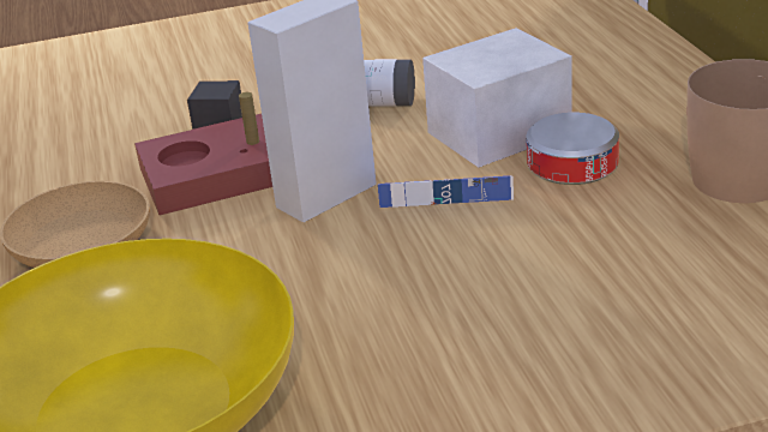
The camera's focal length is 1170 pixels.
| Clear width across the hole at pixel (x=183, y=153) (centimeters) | 5.0 cm |
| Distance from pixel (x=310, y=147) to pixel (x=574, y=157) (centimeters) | 23.6 cm |
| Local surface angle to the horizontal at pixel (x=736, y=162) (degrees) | 84° |
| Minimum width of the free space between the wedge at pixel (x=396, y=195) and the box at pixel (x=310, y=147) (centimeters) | 0.4 cm |
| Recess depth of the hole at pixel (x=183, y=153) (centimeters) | 1.1 cm |
